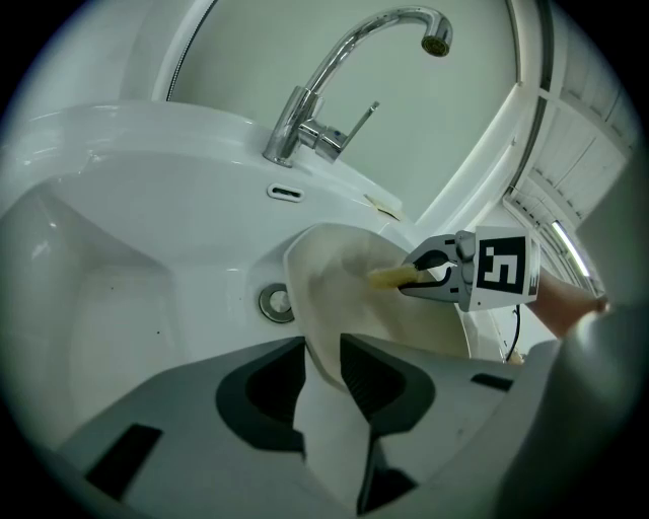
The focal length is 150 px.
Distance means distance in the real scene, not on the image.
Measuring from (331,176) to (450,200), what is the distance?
52.72 inches

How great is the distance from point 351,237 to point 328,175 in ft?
0.44

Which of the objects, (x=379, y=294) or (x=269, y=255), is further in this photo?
(x=379, y=294)

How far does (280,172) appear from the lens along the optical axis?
0.561 ft

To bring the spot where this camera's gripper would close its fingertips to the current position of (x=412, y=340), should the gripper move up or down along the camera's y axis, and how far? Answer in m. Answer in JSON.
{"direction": "down", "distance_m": 0.095}

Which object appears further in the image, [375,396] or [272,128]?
[272,128]

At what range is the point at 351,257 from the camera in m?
0.32

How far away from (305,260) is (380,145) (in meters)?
0.55

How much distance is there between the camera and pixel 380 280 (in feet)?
0.85

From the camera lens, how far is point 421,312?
259 mm

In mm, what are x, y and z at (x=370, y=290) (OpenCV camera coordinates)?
(96, 65, 314)

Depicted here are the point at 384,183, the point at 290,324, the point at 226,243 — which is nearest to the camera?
the point at 226,243

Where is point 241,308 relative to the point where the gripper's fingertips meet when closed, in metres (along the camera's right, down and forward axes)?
(-0.118, 0.011, 0.074)

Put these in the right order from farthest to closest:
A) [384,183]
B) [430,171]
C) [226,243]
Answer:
[430,171], [384,183], [226,243]

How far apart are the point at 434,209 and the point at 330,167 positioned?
1308mm

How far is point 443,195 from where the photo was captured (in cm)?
107.1

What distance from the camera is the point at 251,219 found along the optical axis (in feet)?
0.60

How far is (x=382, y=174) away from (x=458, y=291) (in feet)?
2.00

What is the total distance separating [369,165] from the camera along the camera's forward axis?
53.0 cm

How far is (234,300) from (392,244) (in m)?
0.31

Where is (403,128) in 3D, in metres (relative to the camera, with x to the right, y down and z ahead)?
(0.302, -0.513, 0.447)

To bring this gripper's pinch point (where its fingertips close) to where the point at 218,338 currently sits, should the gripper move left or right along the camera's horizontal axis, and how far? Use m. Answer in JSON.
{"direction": "left", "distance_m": 0.131}

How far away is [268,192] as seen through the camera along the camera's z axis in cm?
17.2

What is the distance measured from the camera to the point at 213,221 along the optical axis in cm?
15.3

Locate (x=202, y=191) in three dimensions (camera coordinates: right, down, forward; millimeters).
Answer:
(-128, -72, 127)

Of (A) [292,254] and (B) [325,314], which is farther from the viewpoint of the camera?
(B) [325,314]

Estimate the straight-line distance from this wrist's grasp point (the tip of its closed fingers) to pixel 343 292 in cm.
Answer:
17.8
